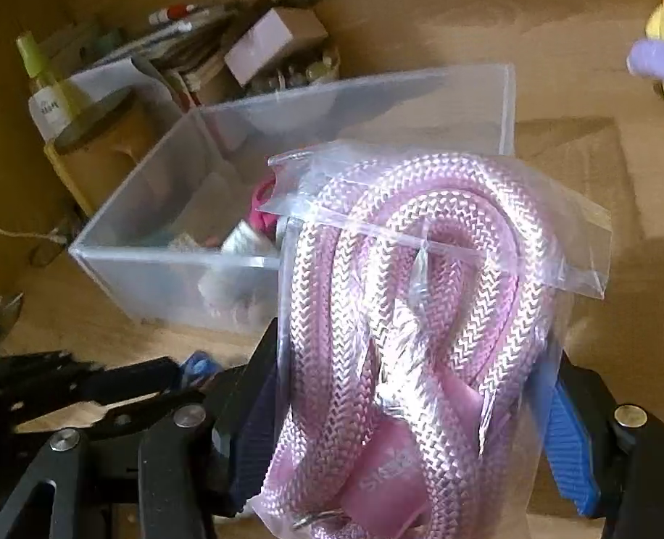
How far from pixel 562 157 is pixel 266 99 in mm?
218

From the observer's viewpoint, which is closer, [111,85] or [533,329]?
[533,329]

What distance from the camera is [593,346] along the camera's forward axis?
7.13 inches

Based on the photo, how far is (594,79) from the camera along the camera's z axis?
0.318 meters

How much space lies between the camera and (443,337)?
109 mm

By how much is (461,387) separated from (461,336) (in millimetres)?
13

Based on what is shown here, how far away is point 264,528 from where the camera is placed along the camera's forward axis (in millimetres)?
183

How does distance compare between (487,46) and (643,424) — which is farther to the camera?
(487,46)

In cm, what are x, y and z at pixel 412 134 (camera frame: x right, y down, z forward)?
(5.4, -9.2, 29.3)

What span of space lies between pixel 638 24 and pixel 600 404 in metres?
0.374

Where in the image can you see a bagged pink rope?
[415, 353]

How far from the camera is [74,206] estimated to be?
496mm

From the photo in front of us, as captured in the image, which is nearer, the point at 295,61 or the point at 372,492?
the point at 372,492

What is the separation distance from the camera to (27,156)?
457 millimetres

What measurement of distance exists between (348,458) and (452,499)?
28 millimetres

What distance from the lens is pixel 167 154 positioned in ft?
1.075

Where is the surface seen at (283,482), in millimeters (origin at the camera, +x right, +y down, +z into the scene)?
(-15, 56, 109)

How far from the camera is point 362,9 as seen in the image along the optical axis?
14.48 inches
